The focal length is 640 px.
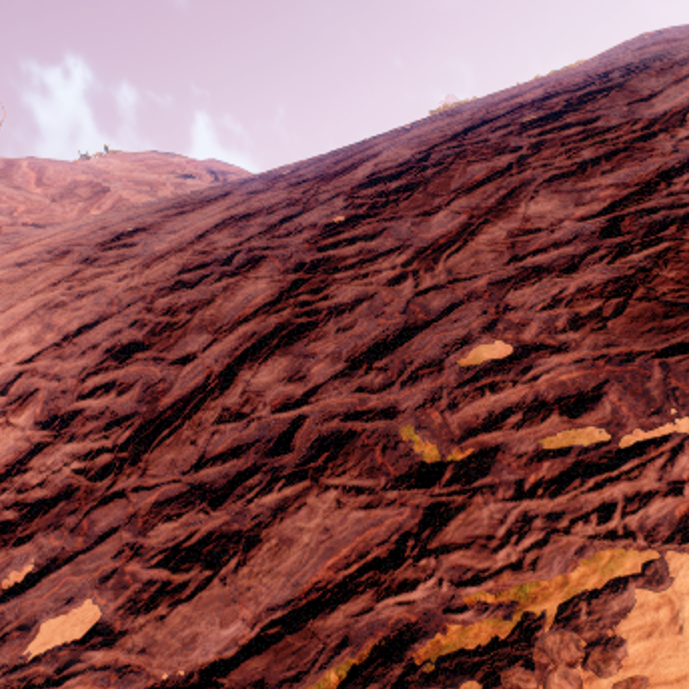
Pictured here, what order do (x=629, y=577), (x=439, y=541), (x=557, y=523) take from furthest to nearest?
(x=439, y=541), (x=557, y=523), (x=629, y=577)

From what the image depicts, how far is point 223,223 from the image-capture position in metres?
9.77

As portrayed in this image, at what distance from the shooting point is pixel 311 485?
4.18 metres

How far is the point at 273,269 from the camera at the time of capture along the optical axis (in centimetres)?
753

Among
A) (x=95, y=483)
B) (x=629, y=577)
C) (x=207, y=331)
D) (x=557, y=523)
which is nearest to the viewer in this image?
(x=629, y=577)

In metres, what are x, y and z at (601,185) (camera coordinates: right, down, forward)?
(2.41, -1.52, 5.83)

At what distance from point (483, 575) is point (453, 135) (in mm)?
7396

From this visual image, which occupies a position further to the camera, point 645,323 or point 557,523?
point 645,323

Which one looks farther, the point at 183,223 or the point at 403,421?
the point at 183,223

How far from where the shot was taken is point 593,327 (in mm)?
4098

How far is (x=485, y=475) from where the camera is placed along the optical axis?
3.48m

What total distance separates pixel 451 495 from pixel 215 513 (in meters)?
1.70

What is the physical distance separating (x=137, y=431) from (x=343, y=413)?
2270 mm

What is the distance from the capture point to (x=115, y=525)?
491 centimetres

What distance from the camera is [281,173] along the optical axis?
11620 mm

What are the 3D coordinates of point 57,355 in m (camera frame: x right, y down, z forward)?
(-3.58, 0.07, 8.13)

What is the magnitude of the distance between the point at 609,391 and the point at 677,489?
0.81 m

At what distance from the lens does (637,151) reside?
240 inches

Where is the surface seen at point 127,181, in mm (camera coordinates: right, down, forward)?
(-9430, -7175, 27005)

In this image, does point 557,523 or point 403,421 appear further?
point 403,421

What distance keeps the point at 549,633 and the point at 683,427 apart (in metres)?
1.25

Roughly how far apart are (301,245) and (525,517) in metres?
5.25

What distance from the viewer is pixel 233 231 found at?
9.26 metres
